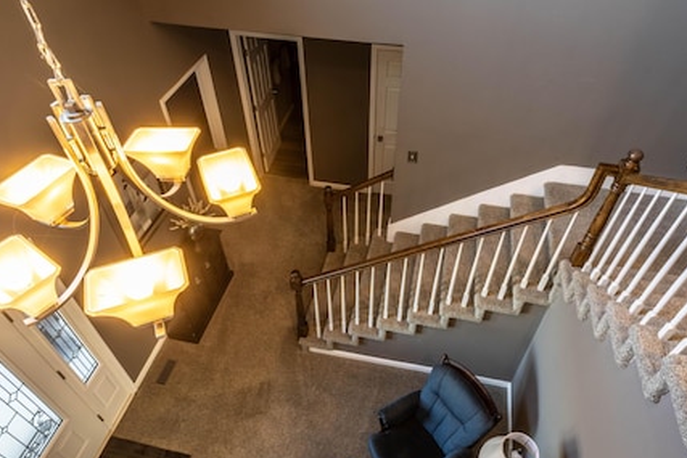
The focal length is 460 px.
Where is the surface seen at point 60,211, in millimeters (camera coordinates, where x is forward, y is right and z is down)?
(1546, -933, -59)

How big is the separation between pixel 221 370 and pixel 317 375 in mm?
850

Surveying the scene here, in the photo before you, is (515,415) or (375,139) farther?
(375,139)

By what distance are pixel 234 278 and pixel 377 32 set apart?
2832mm

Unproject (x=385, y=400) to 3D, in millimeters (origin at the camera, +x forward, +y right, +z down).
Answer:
(3849, 359, 1447)

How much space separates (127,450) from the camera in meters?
3.59

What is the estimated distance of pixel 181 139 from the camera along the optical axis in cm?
168

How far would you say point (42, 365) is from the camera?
295 centimetres

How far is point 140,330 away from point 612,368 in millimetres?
3467

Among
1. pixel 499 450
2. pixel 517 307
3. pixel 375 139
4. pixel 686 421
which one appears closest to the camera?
pixel 686 421

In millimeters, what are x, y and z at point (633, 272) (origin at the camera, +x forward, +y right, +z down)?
(2710, 1757, 263)

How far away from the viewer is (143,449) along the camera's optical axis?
360 centimetres

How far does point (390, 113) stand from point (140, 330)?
328cm

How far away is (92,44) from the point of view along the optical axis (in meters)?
3.10

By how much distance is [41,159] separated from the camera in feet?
5.15

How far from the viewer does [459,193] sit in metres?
4.03

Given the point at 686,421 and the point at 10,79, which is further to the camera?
the point at 10,79

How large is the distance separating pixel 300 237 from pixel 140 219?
5.95ft

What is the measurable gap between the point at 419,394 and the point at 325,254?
1.97 metres

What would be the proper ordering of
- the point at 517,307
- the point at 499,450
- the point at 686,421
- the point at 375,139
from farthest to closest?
1. the point at 375,139
2. the point at 517,307
3. the point at 499,450
4. the point at 686,421

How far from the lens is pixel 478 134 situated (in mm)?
3616

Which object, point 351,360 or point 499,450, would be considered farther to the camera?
point 351,360

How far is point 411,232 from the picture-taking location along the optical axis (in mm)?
4398
